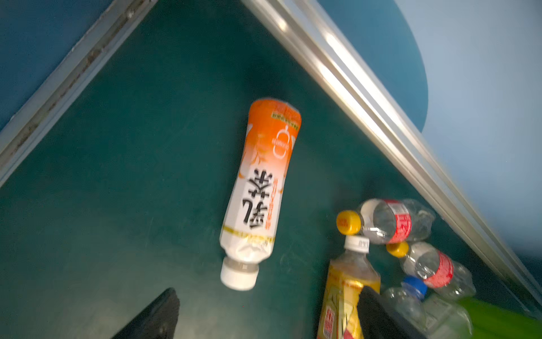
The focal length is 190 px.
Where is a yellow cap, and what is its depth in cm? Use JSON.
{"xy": [349, 220], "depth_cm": 25.2}
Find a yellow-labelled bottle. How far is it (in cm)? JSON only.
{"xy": [353, 273], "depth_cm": 23.9}
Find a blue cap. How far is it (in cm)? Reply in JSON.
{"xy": [411, 280], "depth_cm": 31.4}
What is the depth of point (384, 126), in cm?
23.2
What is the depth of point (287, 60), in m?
0.264
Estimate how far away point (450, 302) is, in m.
0.323
